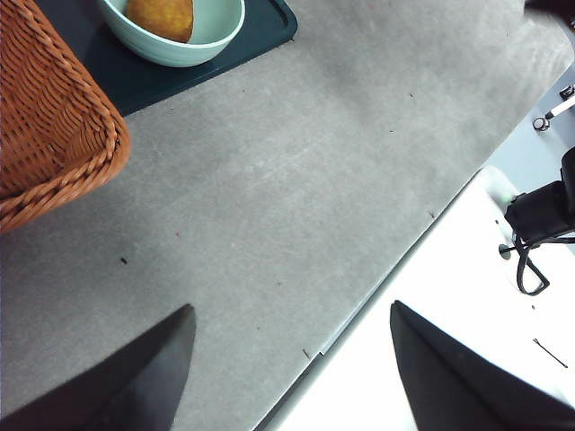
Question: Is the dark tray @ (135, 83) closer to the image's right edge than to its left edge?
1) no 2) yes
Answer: 1) no

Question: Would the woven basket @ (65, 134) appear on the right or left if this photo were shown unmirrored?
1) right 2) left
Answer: 2) left

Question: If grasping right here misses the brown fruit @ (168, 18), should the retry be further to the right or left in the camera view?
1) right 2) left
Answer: 2) left

